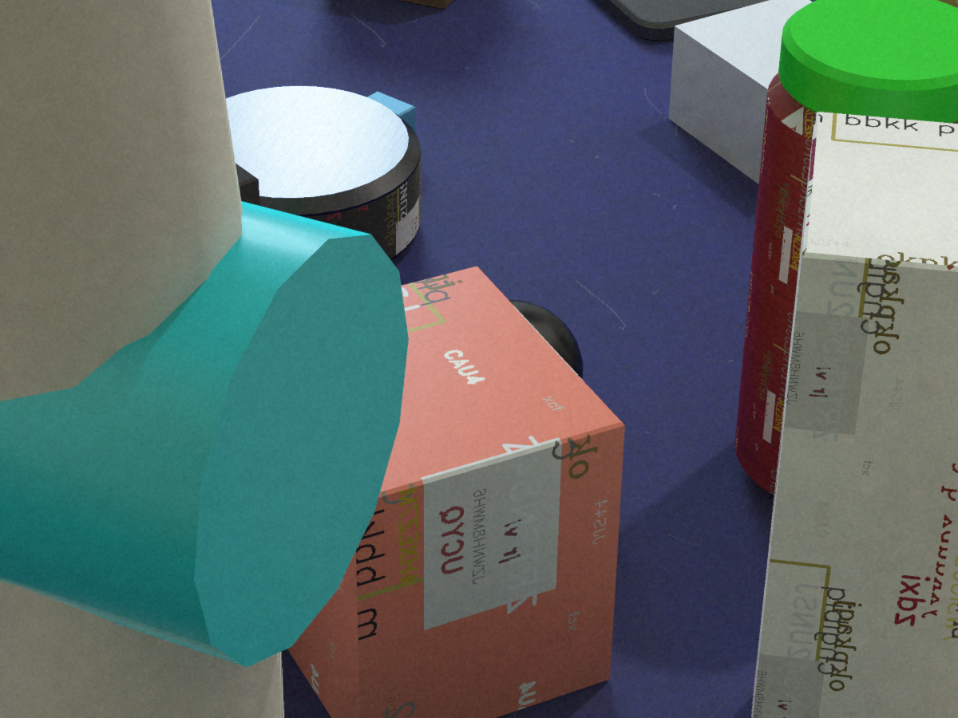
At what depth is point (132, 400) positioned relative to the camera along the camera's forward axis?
38.5 centimetres

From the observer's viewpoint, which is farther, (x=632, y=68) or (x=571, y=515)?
(x=632, y=68)

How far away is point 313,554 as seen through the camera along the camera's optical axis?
43.0 cm

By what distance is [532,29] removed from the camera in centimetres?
93.2

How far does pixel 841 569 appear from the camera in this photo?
1.664ft

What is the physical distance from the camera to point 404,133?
2.587 ft

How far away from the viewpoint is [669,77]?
900 mm

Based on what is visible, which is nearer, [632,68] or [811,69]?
[811,69]

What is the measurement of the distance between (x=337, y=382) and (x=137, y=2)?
94mm

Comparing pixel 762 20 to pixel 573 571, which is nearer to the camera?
pixel 573 571

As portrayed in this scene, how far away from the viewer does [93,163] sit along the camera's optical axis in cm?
36.2

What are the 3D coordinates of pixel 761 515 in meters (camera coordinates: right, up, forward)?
(0.082, -0.045, 0.676)

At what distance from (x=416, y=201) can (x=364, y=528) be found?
0.346m

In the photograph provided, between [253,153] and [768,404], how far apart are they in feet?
0.694

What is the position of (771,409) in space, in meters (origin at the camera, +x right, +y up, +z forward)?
(0.083, -0.014, 0.660)

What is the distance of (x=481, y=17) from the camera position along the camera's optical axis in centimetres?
94.0

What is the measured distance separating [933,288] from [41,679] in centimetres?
19.0
